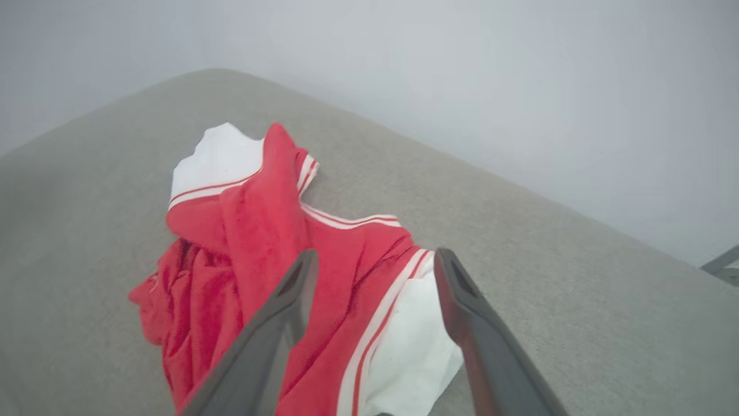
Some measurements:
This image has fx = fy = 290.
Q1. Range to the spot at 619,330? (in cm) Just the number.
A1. 25.4

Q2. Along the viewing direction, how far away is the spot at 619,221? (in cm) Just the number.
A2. 48.4

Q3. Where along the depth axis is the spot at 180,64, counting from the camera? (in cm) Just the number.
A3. 80.0

